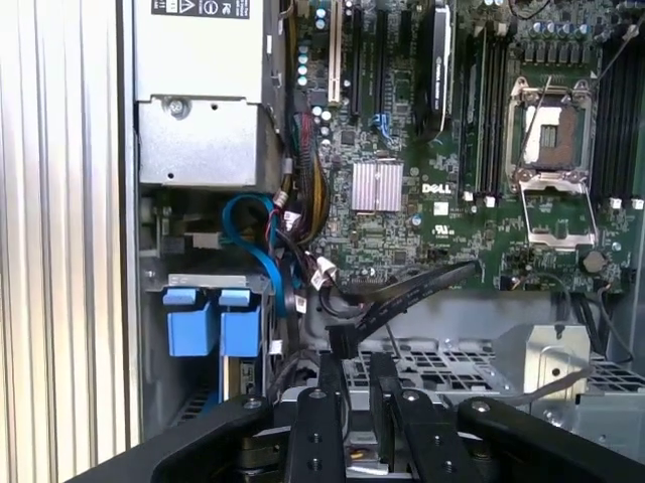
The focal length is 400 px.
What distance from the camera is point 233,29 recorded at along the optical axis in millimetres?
202

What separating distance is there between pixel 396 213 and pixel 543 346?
0.514 ft

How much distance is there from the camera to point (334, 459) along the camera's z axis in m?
0.083

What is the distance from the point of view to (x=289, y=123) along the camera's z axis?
0.989 feet

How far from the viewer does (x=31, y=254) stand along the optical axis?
37.2 centimetres

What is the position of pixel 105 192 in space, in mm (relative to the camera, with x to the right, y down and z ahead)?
(-205, -50, 372)

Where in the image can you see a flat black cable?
(414, 292)

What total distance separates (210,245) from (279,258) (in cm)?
4.9

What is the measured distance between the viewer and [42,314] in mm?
378

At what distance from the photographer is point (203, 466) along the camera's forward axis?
0.095m

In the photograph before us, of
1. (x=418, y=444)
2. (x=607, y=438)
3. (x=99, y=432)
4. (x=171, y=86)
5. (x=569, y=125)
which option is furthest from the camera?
(x=99, y=432)

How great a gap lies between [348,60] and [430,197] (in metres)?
0.139

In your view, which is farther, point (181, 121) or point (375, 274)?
point (375, 274)

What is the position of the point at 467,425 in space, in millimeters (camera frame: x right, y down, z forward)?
(39, 49, 107)

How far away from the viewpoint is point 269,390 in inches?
10.09

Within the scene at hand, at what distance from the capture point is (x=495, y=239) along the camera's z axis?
36.4 cm

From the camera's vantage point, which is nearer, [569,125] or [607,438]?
[607,438]

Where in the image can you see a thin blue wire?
(268, 265)

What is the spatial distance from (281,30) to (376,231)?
0.587ft

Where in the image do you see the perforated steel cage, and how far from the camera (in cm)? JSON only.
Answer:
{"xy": [443, 367], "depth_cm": 34.0}
